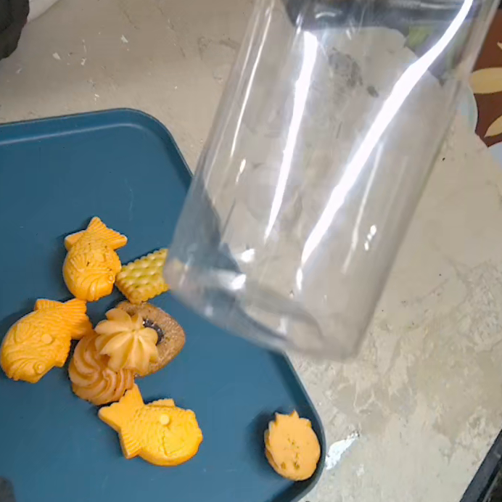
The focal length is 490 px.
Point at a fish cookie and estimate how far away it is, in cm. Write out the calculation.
Location: (159, 429)
Opposite edges: (100, 410), (198, 447)
Apparent size = √((198 − 100)² + (447 − 410)²) = 105 px
Real size ≈ 6.2 cm
Depth = focal length × real size / apparent size = 490 × 6.2 / 105 = 28.9 cm
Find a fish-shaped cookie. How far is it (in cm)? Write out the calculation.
Location: (43, 332)
Opposite edges: (23, 316), (66, 359)
Apparent size = √((66 − 23)² + (359 − 316)²) = 61 px
Real size ≈ 3.5 cm
Depth = focal length × real size / apparent size = 490 × 3.5 / 61 = 28.1 cm
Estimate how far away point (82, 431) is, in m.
0.289
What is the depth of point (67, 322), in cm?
30.4
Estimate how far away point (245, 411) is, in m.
0.339
